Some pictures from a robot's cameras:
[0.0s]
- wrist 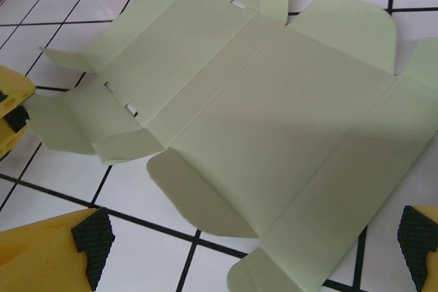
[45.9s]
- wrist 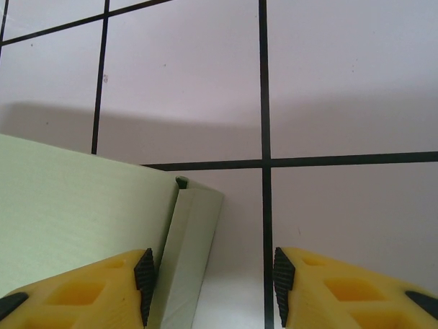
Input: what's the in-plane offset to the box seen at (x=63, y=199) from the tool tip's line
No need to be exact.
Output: Left by 6 centimetres / up by 1 centimetre
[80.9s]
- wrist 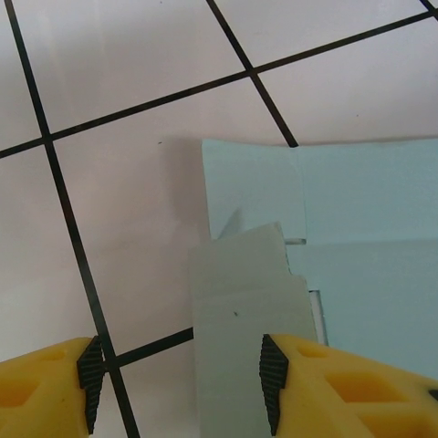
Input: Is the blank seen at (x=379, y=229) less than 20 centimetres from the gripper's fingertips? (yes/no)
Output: Yes
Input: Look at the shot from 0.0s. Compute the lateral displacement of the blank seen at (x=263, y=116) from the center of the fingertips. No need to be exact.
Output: Right by 1 centimetre
